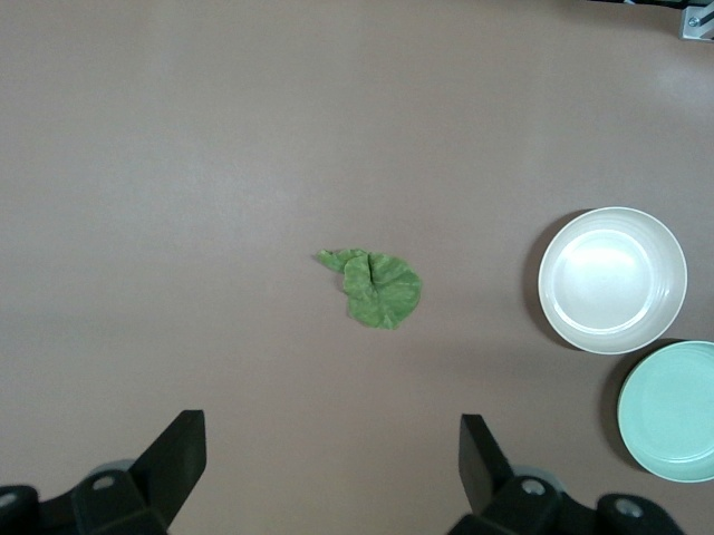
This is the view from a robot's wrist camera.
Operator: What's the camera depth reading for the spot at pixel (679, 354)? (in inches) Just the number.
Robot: 23.5
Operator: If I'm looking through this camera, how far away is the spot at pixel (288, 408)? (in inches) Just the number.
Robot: 23.9
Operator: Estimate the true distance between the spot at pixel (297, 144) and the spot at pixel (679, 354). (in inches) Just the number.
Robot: 23.7
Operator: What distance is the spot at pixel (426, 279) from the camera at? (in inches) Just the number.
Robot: 23.5
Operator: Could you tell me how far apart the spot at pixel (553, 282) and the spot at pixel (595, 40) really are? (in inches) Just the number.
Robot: 12.9
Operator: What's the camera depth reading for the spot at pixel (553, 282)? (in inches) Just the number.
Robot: 23.2
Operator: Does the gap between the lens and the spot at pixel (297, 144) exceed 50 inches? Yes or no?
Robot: no
